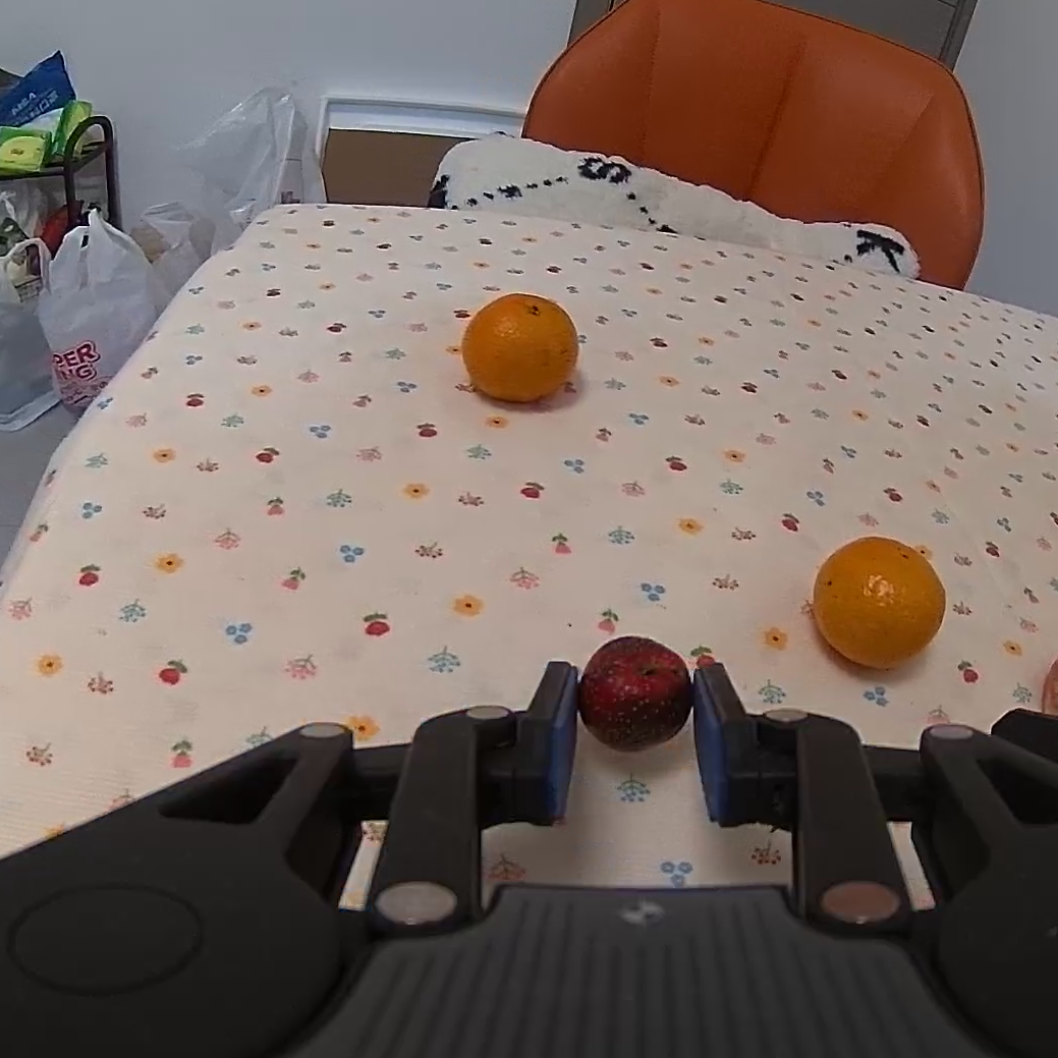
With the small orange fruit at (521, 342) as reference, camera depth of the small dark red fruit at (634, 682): closer.
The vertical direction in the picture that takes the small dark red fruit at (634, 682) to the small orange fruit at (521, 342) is up.
